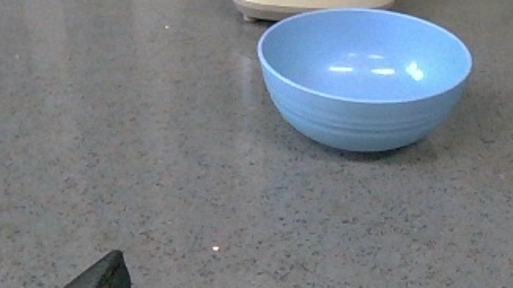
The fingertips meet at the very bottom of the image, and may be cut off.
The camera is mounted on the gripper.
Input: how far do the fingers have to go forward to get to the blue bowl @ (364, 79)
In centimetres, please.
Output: 33.4 centimetres
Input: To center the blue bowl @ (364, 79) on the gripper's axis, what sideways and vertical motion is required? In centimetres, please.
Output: 1.9 centimetres to the right; 11.6 centimetres down
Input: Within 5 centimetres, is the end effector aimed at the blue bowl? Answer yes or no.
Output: No
